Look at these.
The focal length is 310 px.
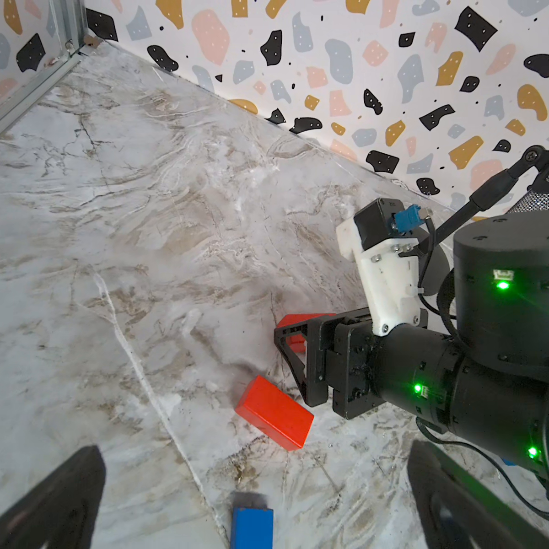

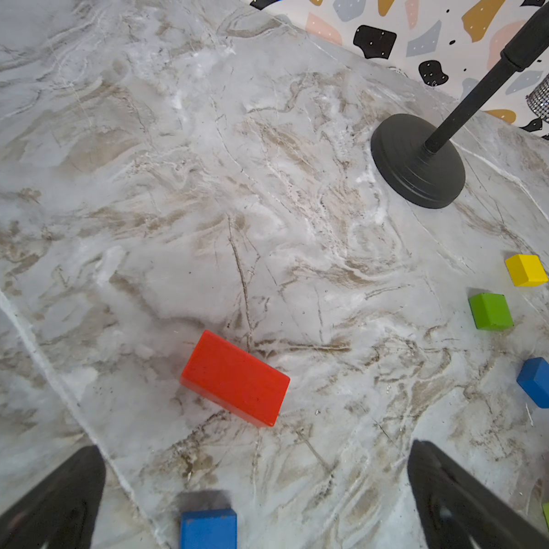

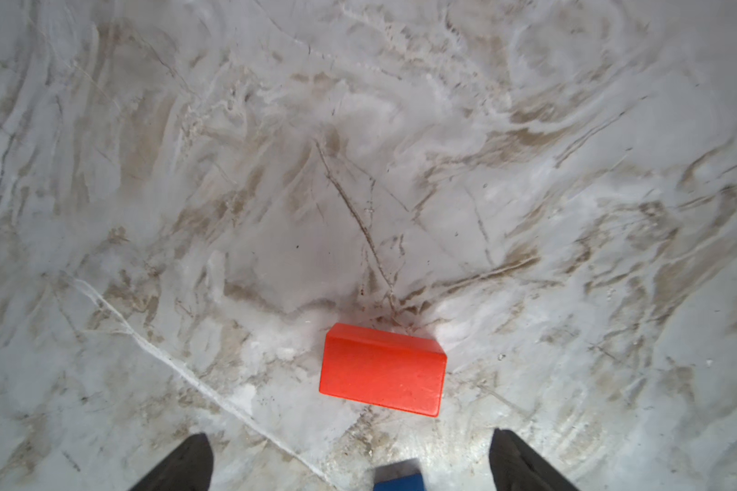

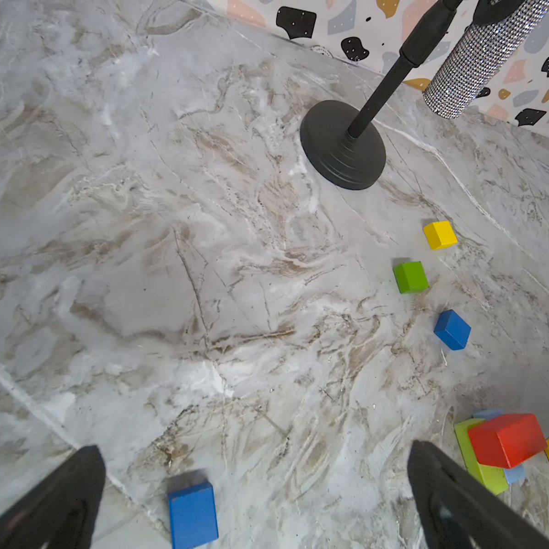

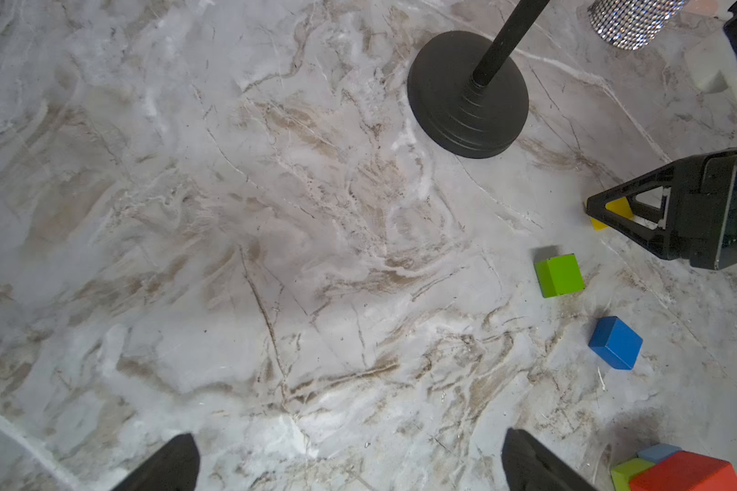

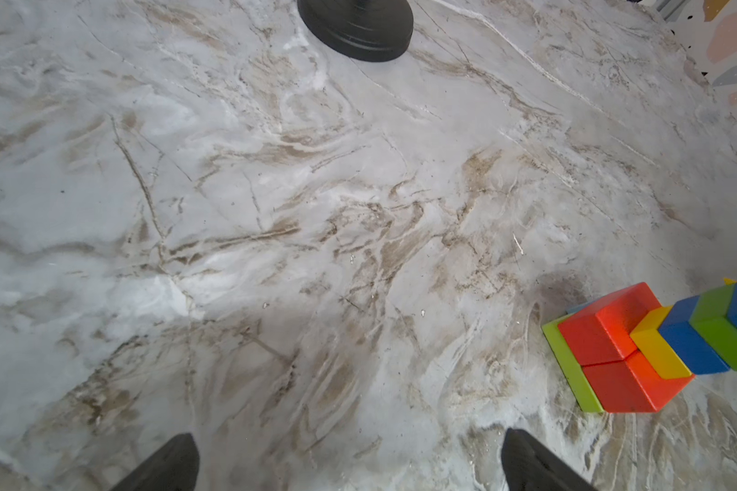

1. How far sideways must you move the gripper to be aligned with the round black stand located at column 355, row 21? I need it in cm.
0.7 centimetres to the right.
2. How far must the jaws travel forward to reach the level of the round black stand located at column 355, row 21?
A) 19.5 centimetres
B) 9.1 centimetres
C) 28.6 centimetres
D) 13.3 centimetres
C)
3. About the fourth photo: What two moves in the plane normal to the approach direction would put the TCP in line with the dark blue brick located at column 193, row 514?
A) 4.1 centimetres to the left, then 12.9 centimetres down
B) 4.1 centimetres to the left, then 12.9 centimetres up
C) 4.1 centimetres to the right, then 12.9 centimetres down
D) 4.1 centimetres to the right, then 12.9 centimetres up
A)
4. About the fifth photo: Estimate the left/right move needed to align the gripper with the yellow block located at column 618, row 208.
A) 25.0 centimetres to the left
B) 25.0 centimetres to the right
B)
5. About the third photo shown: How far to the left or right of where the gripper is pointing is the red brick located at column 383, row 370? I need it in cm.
1.7 centimetres to the right.
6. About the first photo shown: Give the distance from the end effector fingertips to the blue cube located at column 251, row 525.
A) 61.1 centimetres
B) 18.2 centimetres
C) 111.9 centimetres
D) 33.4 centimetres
B)
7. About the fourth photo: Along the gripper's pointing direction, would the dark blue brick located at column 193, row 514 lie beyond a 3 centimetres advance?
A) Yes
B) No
A)
